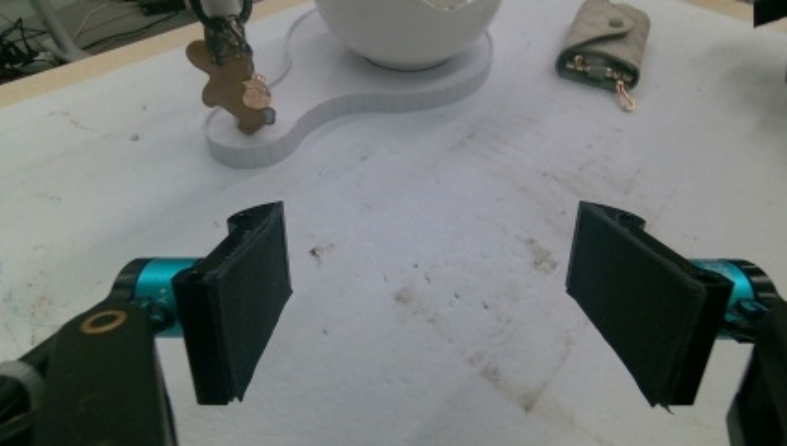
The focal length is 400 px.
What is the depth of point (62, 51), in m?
1.39
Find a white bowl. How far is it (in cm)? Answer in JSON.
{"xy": [405, 32], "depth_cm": 24.9}
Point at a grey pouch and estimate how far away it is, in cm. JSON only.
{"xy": [600, 60], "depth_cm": 30.5}
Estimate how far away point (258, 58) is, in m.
0.32
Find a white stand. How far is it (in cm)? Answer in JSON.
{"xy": [331, 86], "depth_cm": 27.9}
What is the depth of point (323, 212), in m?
0.22
